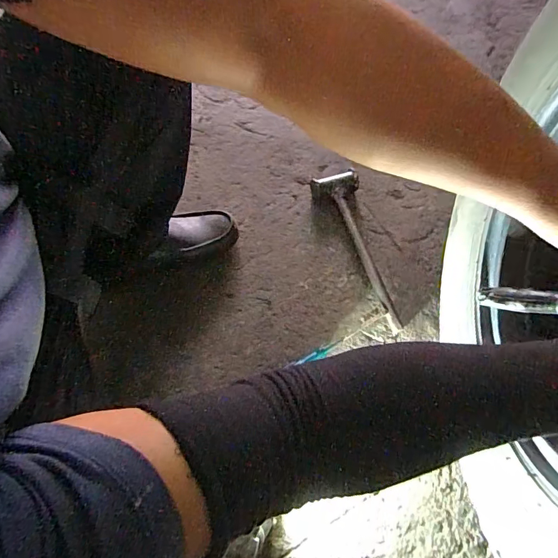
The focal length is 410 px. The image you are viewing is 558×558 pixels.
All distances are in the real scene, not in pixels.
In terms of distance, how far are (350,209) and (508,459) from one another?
544 mm

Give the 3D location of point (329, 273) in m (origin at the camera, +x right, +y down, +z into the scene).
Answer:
(0.099, -0.010, 0.807)

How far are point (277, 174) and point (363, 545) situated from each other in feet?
2.356

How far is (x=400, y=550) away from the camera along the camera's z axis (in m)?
0.627

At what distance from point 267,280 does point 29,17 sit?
2.010 ft

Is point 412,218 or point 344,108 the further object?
point 412,218

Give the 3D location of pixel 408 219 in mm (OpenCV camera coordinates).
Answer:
(273, -125, 867)

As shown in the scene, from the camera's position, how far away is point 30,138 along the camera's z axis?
48.7 cm

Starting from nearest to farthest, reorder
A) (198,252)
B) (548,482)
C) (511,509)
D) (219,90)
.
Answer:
(548,482)
(511,509)
(198,252)
(219,90)

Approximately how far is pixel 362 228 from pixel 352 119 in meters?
0.579

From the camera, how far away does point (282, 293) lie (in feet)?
2.593

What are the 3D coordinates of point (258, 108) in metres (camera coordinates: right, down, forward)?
(-0.050, -0.418, 1.008)

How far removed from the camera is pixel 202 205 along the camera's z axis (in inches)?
34.49

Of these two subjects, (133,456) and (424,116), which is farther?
(424,116)

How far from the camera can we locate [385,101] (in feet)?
0.907

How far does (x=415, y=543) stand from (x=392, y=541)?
0.035 meters

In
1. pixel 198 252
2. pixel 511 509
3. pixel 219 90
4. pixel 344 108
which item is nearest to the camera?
pixel 344 108

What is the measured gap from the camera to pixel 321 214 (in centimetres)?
86.0

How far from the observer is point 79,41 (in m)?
0.232

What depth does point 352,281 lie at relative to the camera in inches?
31.59

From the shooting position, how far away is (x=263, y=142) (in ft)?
3.161

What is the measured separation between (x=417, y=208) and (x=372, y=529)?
60.9 cm

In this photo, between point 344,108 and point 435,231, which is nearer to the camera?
point 344,108
